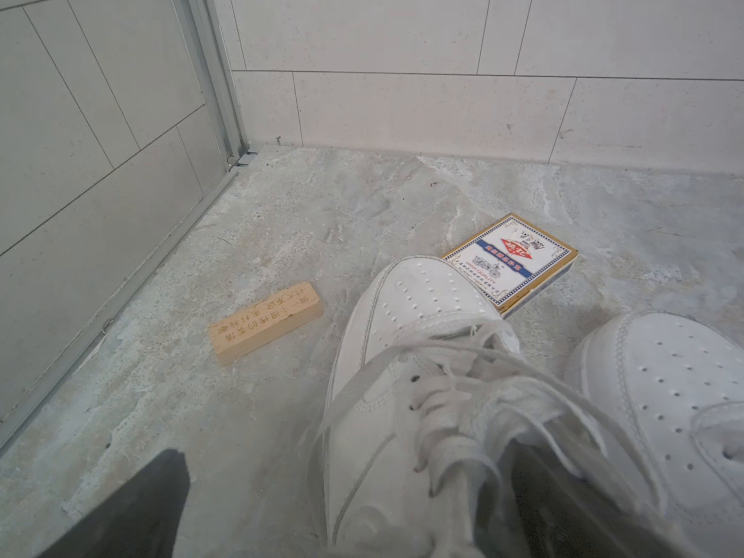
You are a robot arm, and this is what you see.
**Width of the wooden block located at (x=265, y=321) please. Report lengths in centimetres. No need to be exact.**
3

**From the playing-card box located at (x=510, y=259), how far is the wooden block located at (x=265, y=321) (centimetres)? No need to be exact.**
18

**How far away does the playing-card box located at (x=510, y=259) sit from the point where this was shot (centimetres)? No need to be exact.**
25

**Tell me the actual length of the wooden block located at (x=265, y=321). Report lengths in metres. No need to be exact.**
0.07

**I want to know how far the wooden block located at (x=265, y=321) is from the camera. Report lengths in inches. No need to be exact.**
9

